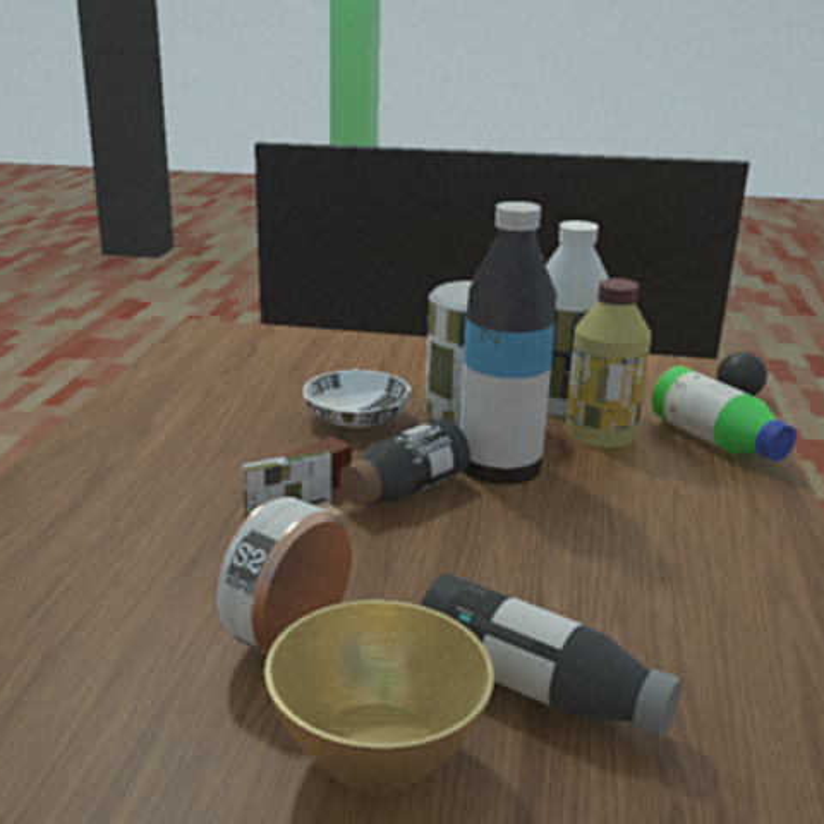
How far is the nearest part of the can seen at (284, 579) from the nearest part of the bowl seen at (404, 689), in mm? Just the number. 25
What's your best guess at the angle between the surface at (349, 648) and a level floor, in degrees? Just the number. 64
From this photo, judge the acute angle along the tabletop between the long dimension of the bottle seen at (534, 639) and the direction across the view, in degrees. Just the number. 33
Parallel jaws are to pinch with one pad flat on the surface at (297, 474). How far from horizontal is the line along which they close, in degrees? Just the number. 0
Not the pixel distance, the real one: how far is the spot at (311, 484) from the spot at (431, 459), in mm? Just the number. 90
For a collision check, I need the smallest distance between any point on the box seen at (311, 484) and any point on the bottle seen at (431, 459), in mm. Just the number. 10
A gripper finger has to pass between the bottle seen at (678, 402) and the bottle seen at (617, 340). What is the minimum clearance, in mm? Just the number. 18
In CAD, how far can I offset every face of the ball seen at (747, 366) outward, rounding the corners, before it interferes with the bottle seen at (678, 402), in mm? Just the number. 44
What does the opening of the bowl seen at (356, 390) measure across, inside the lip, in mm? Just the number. 87
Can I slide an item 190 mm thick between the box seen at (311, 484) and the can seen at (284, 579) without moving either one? No
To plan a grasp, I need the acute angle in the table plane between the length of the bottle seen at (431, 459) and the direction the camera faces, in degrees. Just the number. 45
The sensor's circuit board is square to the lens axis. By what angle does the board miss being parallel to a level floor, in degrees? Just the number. 66
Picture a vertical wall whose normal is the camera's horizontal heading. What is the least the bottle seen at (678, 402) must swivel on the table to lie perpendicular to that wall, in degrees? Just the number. 33
